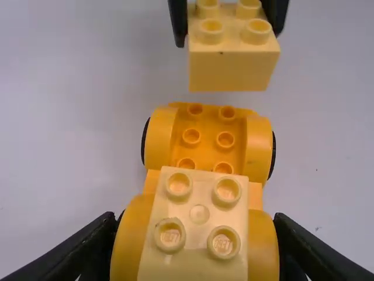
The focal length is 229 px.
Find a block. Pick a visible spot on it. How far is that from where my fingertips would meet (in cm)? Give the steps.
Where the fingertips would meet: pixel (193, 225), depth ≈ 9.5 cm
Block: pixel (231, 68), depth ≈ 8.3 cm
Forward = object depth - fingertip depth = 8.3 - 9.5 = -1.2 cm
Right of the fingertips ≈ 1.4 cm
Down from the fingertips ≈ -6.1 cm
Straight-line distance = sqrt(forward^2 + right^2 + down^2) = sqrt((-1.2)^2 + 1.4^2 + (-6.1)^2) = 6.4 cm
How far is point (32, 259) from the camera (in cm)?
10.1
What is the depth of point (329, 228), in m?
0.109
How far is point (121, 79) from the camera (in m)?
0.162
